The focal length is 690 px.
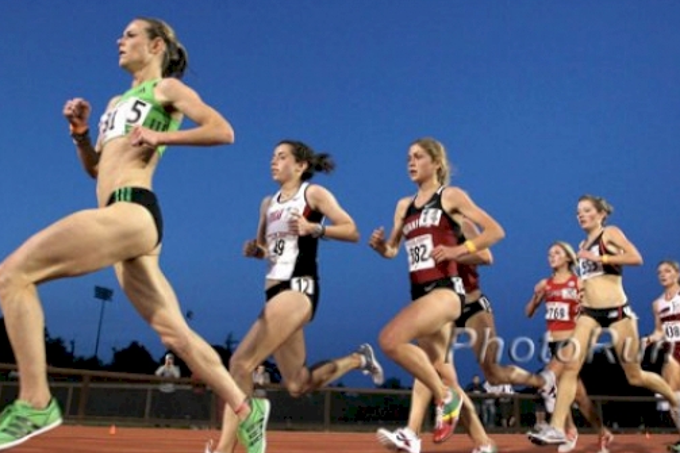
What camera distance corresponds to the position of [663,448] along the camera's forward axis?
1128 cm

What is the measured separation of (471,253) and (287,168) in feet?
5.40

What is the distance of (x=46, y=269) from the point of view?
3306 millimetres

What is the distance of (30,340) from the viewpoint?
3.26 meters

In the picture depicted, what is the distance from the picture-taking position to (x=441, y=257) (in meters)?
5.42

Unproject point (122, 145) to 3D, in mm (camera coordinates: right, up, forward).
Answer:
(-1210, 451, 3866)

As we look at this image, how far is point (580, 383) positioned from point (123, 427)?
445 inches

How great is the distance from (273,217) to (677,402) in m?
5.43

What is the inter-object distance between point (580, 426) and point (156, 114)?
81.1 ft

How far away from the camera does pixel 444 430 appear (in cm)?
562

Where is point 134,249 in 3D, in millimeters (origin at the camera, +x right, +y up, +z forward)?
(-1044, -117, 3534)

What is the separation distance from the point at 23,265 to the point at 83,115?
1.23 m

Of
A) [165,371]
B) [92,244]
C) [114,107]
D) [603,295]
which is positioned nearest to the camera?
[92,244]

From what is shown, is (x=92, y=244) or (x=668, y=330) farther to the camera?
(x=668, y=330)

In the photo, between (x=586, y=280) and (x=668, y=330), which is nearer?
(x=586, y=280)

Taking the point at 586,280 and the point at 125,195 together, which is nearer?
the point at 125,195

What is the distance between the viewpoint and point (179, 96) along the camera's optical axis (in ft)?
12.8

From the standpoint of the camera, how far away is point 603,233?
25.1 feet

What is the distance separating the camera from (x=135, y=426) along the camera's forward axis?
16.5 m

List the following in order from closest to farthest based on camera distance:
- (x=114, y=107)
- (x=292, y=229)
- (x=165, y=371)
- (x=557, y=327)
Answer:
(x=114, y=107) < (x=292, y=229) < (x=557, y=327) < (x=165, y=371)

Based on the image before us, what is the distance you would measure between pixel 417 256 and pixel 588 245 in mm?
2844

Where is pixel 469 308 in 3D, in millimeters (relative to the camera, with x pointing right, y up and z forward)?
(1402, -891, 7471)

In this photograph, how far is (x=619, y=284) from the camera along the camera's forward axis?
24.4ft
